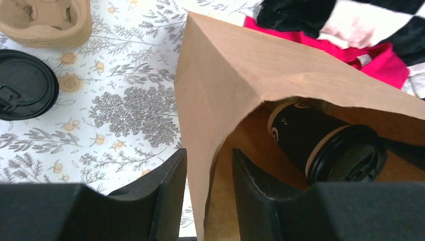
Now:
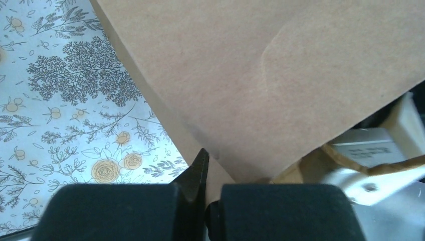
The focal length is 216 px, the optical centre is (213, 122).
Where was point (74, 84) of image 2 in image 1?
[123, 119]
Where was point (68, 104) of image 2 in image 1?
[112, 134]
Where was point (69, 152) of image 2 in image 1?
[98, 177]
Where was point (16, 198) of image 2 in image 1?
hidden
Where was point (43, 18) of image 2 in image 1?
[119, 66]
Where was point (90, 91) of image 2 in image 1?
[133, 128]
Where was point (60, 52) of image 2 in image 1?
[122, 93]
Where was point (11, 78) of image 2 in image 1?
[78, 104]
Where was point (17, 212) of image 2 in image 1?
hidden
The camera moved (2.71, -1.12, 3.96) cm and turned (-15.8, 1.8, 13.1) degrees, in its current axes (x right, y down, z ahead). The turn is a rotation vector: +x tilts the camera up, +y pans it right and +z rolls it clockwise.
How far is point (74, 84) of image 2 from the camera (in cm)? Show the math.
Same point in image 1: (123, 119)
Lens distortion: small
Without the rotation = (123, 119) rotated by (15.8, -1.8, -13.1) degrees = (107, 80)
Shift in x = 107 - 74 = 33 px
Pixels from centre = 107 - 213 = -106 px
Depth = (focal length × move right - pixels from centre × move ahead) / shift = (216 × 2.71 - (-106) × 3.96) / 33 = (585.36 - (-419.76)) / 33 = 1005.12 / 33 = 30.5 cm
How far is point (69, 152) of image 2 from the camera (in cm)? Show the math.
Same point in image 1: (98, 177)
Lens distortion: small
Without the rotation = (98, 177) rotated by (15.8, -1.8, -13.1) degrees = (103, 142)
Shift in x = 103 - 69 = 34 px
Pixels from centre = 103 - 213 = -110 px
Depth = (focal length × move right - pixels from centre × move ahead) / shift = (216 × 2.71 - (-110) × 3.96) / 34 = (585.36 - (-435.6)) / 34 = 1020.96 / 34 = 30.0 cm
